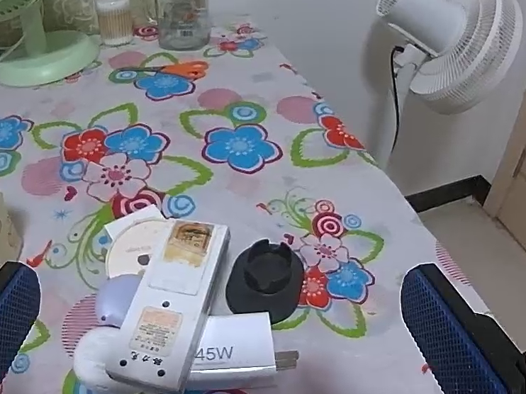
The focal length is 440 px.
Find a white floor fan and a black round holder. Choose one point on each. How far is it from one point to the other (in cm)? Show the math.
White floor fan: pixel (461, 32), depth ≈ 68.5 cm
Black round holder: pixel (264, 282), depth ≈ 29.8 cm
Gap across the image ≈ 50.3 cm
Depth gap = 68.5 - 29.8 = 38.7 cm
Distance = √(gap across the image² + depth gap²) = √(50.3² + 38.7²) = 63.5 cm
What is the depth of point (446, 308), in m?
0.09
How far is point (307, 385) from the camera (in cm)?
24.0
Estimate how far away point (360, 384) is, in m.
0.24
